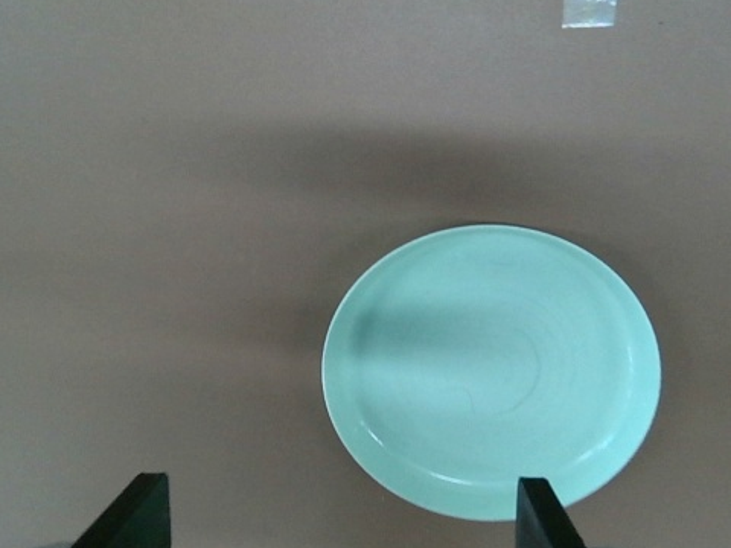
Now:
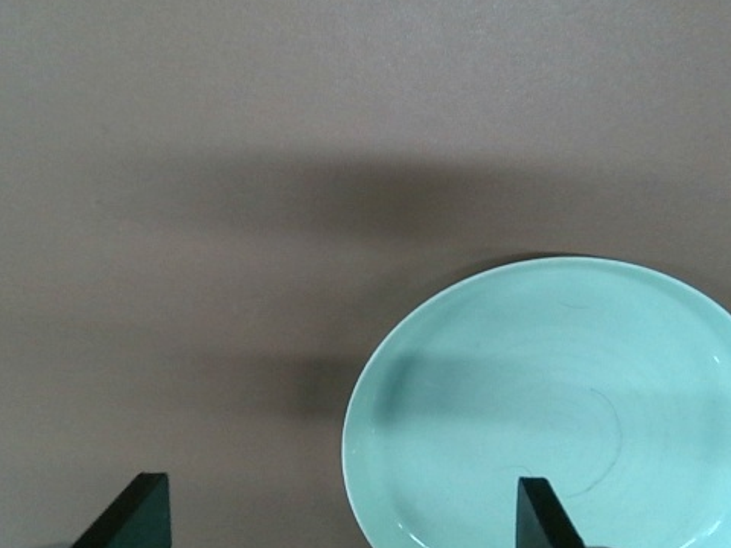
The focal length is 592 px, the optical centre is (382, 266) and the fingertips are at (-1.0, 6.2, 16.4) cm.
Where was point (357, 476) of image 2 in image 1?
[334, 394]
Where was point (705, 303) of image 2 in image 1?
[598, 264]
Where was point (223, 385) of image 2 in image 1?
[229, 319]
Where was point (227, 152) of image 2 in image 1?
[233, 130]
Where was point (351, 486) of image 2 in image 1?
[329, 402]
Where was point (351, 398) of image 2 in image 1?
[328, 331]
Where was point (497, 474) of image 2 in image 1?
[444, 394]
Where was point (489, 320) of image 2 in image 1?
[436, 273]
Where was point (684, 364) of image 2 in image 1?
[586, 311]
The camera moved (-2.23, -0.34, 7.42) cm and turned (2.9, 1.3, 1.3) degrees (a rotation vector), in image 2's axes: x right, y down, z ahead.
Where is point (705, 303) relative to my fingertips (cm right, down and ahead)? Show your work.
In image 1: (598, 264)
Lens distortion: small
Without the rotation = (598, 264) rotated by (-2.9, -1.3, -1.3) degrees = (583, 289)
Shift in x = 583 - 705 = -122 px
Pixels from centre = 583 - 382 = 201 px
Depth = (focal length * move right - pixels from centre * move ahead) / shift = (592 * (-2.23) - 201 * 7.42) / (-122) = (-1320.16 - 1491.42) / (-122) = -2811.58 / (-122) = 23.0 cm
Right of the camera ≈ 12.7 cm
Down from the camera ≈ 1.4 cm
From the fingertips = (right, down, depth) - fingertips = (12.7, 1.4, 23.0) - (-1.0, 6.2, 16.4) = (13.7, -4.8, 6.6) cm
Would the fingertips close on that exact spot? no
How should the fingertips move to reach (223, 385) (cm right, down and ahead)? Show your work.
In image 1: (229, 319)
Lens distortion: small
Without the rotation = (229, 319) rotated by (-2.9, -1.3, -1.3) degrees = (215, 353)
Shift in y = 353 - 385 = -32 px
Pixels from centre = 353 - 266 = 87 px
Depth = (focal length * move down - pixels from centre * move ahead) / shift = (592 * (-0.34) - 87 * 7.42) / (-32) = (-201.28 - 645.54) / (-32) = -846.82 / (-32) = 26.5 cm
Right of the camera = (x - centre x) * depth / focal length = (223 - 382) * 26.5 / 592 = -7.1 cm
Down from the camera = (y - centre y) * depth / focal length = (385 - 266) * 26.5 / 592 = 5.3 cm
From the fingertips = (right, down, depth) - fingertips = (-7.1, 5.3, 26.5) - (-1.0, 6.2, 16.4) = (-6.1, -0.9, 10.1) cm
Would the fingertips close on that exact spot? no
